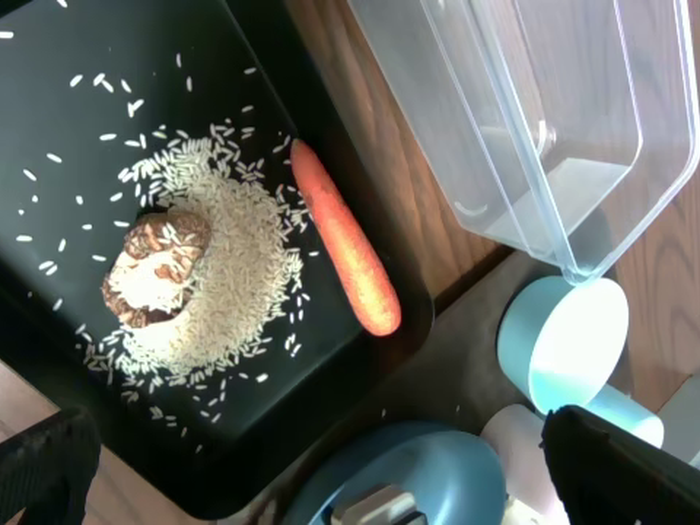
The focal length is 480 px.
the carrot seen at [360, 271] forward distance from tips along the tool axis	18.4 cm
lateral move to align with the carrot seen at [360, 271]	2.2 cm right
